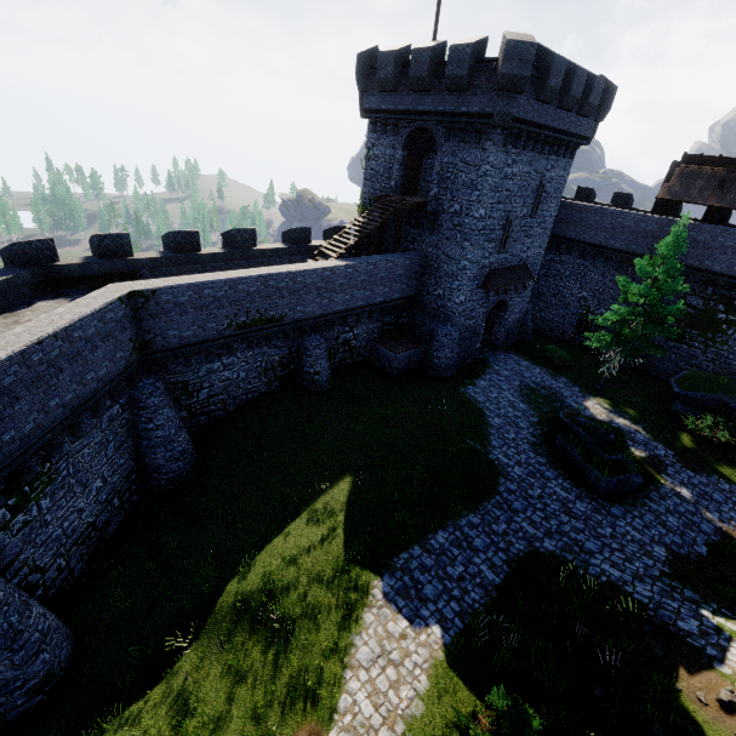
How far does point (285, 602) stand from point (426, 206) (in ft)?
69.4

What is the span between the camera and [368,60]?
23322 millimetres

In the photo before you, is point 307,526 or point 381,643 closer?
point 381,643

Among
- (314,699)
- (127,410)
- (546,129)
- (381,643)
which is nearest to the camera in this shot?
(314,699)

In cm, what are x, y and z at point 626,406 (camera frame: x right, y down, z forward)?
(1589, 239, 2356)

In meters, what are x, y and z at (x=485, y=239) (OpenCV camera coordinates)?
(6.87, -7.48, 22.58)

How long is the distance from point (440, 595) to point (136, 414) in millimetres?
13444

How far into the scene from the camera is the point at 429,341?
25.3m

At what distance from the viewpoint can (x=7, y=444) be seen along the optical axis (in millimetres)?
10105

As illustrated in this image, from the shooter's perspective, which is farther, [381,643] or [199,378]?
[199,378]

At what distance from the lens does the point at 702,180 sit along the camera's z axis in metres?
24.9

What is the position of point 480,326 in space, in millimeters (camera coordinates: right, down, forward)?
(7788, -2833, 26650)

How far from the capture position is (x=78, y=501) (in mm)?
13550

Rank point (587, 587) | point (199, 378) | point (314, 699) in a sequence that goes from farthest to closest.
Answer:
point (199, 378)
point (587, 587)
point (314, 699)

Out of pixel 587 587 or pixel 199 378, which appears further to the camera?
pixel 199 378

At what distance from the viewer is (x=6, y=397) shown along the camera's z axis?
992cm

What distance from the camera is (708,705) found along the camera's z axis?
28.4 ft

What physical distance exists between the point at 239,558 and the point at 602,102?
31223 mm

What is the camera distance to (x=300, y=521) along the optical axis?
14709 mm

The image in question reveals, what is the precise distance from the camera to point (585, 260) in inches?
1203

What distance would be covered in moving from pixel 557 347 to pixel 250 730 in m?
29.7

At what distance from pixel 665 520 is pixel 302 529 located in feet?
47.9

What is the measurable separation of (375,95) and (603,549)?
26.3 m
